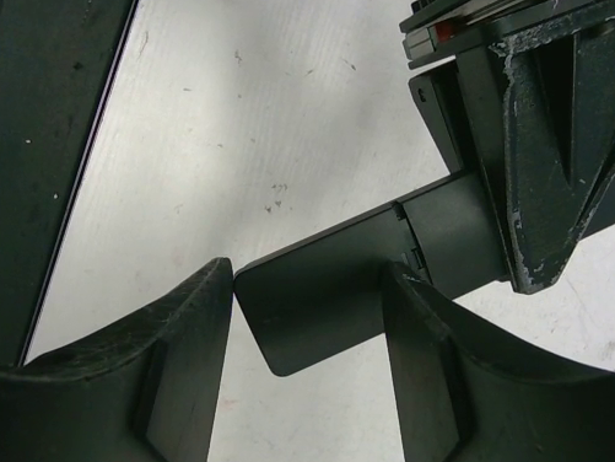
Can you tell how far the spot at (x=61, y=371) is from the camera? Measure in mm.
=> 66
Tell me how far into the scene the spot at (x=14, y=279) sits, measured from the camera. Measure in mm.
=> 284
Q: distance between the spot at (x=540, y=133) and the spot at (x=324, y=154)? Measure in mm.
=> 201
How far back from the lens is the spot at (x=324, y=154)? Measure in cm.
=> 32.9
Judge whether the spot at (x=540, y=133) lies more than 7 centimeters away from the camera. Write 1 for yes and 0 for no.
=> 1
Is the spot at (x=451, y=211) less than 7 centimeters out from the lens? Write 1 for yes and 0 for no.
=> 0
